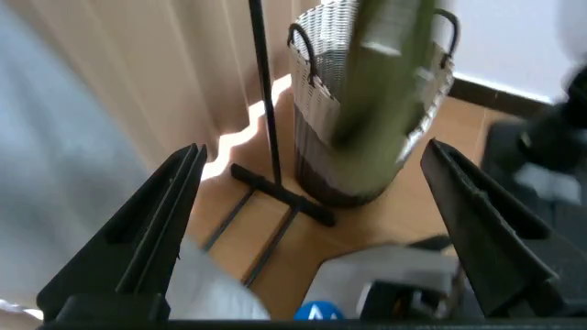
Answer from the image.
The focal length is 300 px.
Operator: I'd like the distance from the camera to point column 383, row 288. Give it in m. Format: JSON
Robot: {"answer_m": 0.53}
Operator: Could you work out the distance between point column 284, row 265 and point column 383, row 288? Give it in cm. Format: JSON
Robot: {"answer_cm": 33}
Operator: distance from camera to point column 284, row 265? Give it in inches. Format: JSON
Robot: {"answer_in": 31}
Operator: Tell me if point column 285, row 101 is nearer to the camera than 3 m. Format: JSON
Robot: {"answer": true}
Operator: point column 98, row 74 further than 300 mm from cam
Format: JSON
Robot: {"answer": true}
